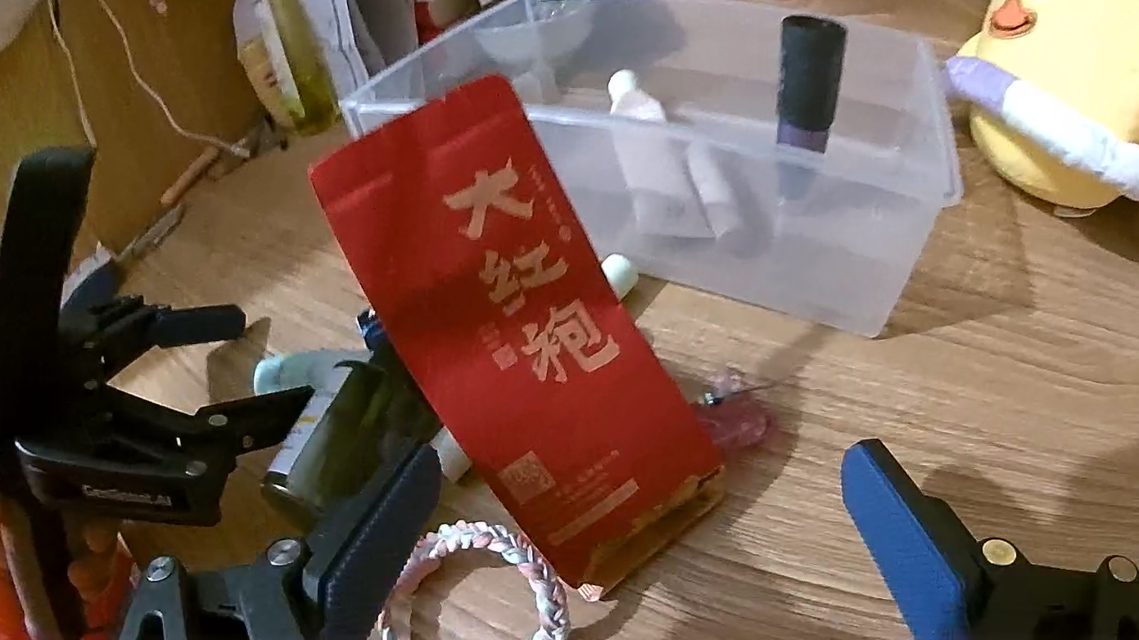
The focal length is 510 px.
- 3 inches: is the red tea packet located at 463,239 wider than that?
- No.
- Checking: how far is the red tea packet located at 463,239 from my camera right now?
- 4.3 inches.
